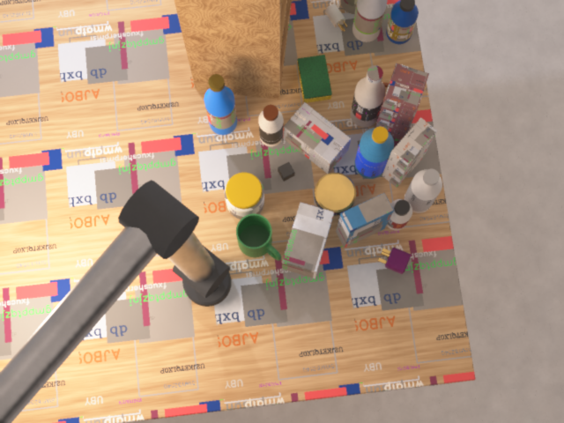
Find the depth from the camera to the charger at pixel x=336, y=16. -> The camera depth at the charger at pixel x=336, y=16 is 2.02 m.
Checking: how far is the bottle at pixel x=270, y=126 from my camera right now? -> Seen from the camera, the bottle at pixel x=270, y=126 lies at a depth of 1.87 m.
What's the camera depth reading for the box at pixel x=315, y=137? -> As far as I can tell, the box at pixel x=315, y=137 is 1.90 m from the camera.
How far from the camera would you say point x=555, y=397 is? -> Measured from the camera, point x=555, y=397 is 2.57 m away.
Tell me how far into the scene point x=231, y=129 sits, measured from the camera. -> Point x=231, y=129 has a depth from the camera of 1.97 m.
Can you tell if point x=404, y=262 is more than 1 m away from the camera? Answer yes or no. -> yes
